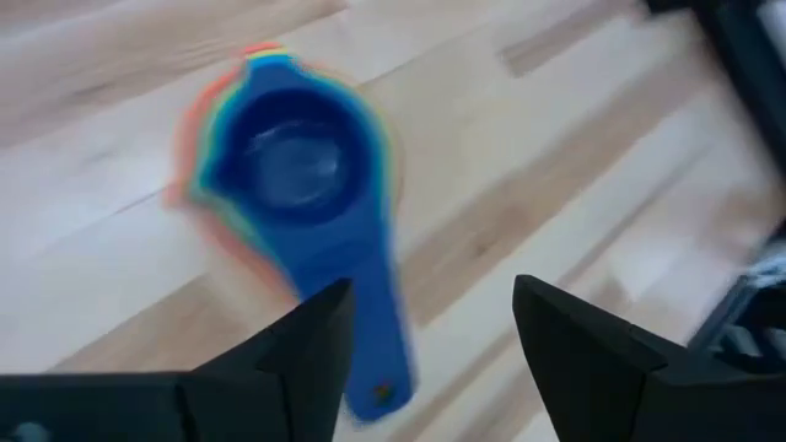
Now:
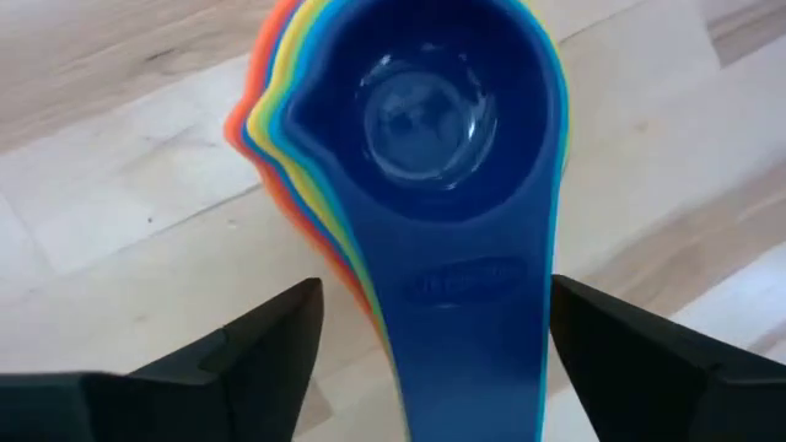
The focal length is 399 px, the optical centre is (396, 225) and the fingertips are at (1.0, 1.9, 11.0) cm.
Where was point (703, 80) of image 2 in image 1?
[501, 90]
